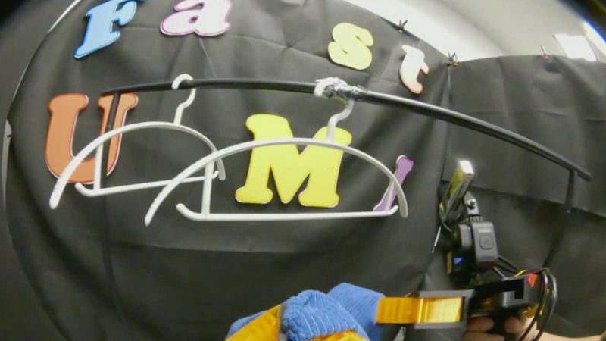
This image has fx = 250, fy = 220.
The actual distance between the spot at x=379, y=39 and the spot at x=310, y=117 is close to 49 centimetres.
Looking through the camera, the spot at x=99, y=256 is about 47 centimetres away.
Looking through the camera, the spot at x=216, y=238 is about 62 centimetres away.
